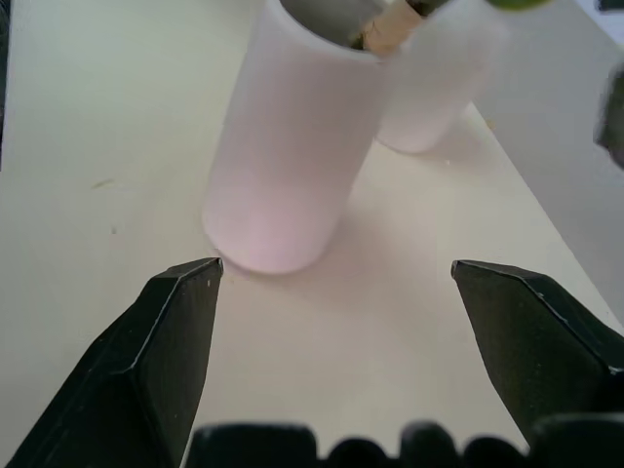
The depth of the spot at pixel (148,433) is 6.1 cm.
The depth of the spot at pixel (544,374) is 6.8 cm.
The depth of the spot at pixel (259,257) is 21.0 cm.
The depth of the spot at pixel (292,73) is 13.6 cm.
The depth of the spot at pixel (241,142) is 16.7 cm.
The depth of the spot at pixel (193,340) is 8.0 cm.
